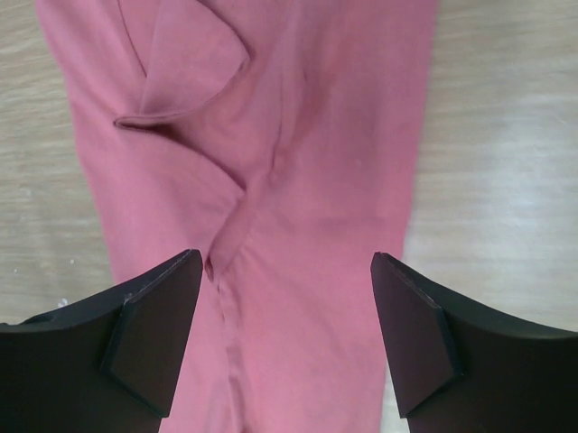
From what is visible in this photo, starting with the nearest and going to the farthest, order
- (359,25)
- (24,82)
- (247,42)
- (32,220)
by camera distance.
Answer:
(359,25) < (247,42) < (24,82) < (32,220)

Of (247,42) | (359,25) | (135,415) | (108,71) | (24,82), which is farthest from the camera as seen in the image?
(24,82)

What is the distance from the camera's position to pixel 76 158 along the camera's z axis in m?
0.28

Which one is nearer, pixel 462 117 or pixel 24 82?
pixel 462 117

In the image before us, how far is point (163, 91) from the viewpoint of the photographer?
239 mm

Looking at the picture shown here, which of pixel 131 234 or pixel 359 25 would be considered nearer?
pixel 359 25

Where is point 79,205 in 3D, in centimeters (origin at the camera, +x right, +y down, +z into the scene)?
(-17.8, -0.9, 29.7)

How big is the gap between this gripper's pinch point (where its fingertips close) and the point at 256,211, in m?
0.10

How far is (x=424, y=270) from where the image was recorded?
22.9 cm

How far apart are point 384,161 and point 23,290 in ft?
1.23

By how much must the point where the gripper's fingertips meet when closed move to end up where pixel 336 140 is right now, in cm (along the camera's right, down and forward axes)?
(3.1, -6.5, 6.9)

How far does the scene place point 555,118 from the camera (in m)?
0.18

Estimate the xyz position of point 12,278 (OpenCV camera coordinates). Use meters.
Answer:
(-0.283, 0.063, 0.355)

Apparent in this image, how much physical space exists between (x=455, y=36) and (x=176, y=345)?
7.75 inches

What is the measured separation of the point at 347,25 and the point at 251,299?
0.20 m

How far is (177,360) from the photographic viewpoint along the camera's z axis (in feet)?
0.39

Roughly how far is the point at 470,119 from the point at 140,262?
0.872ft

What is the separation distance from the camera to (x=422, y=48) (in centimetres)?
19.0

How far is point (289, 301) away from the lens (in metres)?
0.27

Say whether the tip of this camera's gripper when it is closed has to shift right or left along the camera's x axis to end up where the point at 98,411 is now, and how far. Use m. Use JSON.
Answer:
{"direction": "left", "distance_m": 0.038}

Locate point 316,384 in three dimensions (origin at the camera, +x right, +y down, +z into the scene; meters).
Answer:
(0.021, 0.137, 0.286)

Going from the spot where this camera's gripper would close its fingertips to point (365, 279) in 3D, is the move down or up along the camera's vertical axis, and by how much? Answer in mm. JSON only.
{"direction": "down", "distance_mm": 25}

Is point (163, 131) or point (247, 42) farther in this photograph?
point (163, 131)

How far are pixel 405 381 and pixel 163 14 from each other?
0.796 ft

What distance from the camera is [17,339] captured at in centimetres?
5.0

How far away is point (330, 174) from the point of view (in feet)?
0.74
